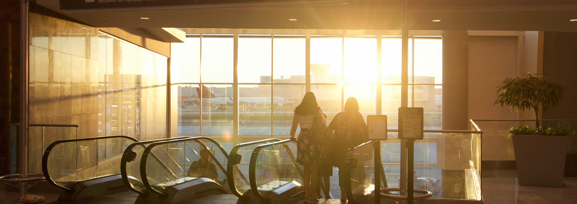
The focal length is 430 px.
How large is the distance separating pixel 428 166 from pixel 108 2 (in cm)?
439

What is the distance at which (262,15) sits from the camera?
7.53 m

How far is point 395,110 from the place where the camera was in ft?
53.4

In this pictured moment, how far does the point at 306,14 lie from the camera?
7.39 meters

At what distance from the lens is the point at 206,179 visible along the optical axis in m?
6.77

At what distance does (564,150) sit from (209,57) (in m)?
12.1

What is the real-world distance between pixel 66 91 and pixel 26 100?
2.07 metres

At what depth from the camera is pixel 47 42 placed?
7.37 meters

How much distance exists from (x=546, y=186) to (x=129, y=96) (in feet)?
32.3

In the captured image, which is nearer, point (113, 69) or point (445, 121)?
point (113, 69)

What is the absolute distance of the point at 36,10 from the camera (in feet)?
23.3

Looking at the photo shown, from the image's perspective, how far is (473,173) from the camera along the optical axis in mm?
5290

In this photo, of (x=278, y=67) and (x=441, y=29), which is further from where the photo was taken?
(x=278, y=67)

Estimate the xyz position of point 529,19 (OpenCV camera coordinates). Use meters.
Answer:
(4.25, -1.46, 7.41)

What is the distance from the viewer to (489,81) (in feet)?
50.5

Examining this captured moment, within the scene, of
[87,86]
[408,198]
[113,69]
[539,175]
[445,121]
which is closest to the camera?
[408,198]

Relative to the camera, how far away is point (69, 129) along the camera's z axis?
301 inches

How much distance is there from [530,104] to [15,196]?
343 inches

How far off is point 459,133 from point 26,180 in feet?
18.7

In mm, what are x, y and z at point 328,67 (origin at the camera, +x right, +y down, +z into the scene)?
(1500, -1274, 15777)

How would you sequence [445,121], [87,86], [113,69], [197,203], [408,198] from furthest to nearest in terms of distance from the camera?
[445,121]
[113,69]
[87,86]
[197,203]
[408,198]

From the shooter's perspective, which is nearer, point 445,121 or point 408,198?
point 408,198

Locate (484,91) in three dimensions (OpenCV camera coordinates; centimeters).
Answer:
(716, -39, 1538)
